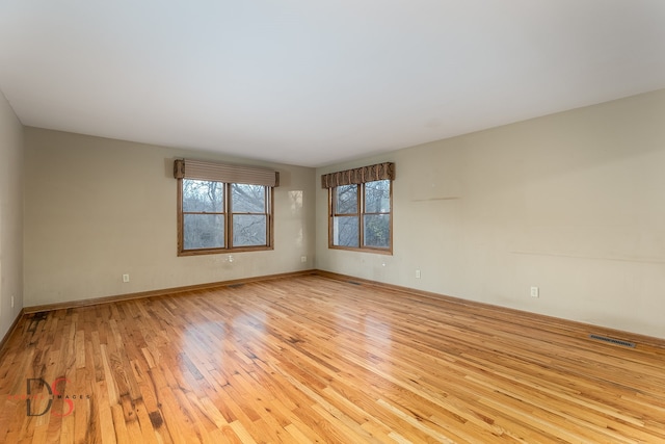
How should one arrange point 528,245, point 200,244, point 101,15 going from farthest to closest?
point 200,244 > point 528,245 > point 101,15

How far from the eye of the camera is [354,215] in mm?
6297

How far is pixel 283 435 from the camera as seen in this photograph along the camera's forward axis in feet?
5.72

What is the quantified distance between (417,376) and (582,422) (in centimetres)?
99

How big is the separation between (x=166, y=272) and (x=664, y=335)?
629 centimetres

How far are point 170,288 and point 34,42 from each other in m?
3.88

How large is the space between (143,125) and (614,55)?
487 centimetres

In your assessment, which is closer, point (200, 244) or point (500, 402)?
point (500, 402)

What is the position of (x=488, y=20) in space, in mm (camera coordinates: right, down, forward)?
(972, -1253, 1948)

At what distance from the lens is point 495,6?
6.00 feet

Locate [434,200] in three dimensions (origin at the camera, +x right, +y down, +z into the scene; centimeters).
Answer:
(159, -34, 488)

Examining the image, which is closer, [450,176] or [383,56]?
[383,56]

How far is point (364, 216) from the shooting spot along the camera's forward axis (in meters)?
6.17

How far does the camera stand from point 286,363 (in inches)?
104

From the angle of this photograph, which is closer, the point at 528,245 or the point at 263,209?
the point at 528,245

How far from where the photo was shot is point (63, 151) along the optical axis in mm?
4344

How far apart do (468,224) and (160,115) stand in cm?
423

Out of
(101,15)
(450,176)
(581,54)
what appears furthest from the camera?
(450,176)

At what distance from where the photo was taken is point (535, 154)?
3.80m

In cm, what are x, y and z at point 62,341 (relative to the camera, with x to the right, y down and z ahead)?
(-268, 119, 311)

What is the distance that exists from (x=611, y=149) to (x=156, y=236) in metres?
6.12

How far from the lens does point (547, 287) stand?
12.2 ft

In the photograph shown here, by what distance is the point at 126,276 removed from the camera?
4809 millimetres
